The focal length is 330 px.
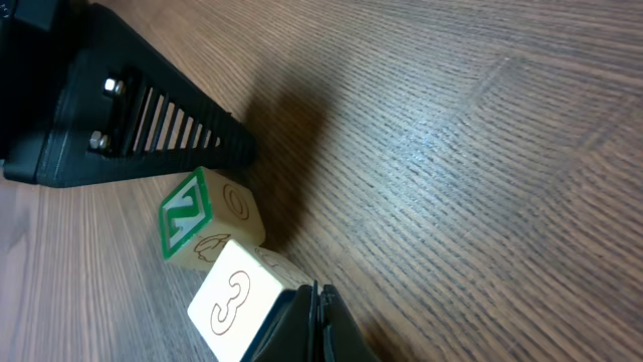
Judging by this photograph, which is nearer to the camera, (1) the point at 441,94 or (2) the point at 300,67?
(1) the point at 441,94

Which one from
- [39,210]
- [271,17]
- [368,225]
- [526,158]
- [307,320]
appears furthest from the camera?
[39,210]

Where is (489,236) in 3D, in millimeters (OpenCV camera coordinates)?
(48, 16, 91)

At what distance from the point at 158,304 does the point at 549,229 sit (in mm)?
169

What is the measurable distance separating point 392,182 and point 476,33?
63mm

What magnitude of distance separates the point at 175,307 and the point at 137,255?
5.5 cm

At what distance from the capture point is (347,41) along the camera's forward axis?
0.16 meters

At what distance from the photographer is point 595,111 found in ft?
0.29

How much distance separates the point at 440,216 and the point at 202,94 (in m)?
0.11

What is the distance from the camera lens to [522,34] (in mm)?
107

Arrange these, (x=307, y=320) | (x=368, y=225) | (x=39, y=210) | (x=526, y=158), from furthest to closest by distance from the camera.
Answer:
(x=39, y=210)
(x=368, y=225)
(x=526, y=158)
(x=307, y=320)

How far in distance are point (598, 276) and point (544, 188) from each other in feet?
0.08

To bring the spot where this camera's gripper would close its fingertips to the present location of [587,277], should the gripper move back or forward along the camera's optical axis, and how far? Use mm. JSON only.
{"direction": "back", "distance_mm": 18}

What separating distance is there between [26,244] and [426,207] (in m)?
0.38

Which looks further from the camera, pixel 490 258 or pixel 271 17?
pixel 271 17

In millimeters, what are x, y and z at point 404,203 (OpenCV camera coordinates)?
(29, 8, 109)

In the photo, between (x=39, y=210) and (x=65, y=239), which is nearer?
(x=65, y=239)

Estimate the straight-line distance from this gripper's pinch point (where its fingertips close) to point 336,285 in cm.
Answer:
1.8

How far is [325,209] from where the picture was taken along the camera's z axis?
0.415 ft

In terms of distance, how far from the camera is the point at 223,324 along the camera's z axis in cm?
9.4

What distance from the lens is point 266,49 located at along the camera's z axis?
193mm

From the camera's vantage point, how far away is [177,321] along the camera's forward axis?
5.92 inches

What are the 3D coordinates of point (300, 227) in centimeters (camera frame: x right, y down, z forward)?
(-0.7, 1.9, 13.0)

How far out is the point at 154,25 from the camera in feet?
1.10

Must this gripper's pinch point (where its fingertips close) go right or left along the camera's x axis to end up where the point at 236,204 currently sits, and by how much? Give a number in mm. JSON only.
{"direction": "left", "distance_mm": 33}

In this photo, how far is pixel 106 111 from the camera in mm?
118

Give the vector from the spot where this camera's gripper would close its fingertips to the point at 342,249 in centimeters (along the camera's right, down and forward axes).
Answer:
(0.9, -1.0, 2.1)
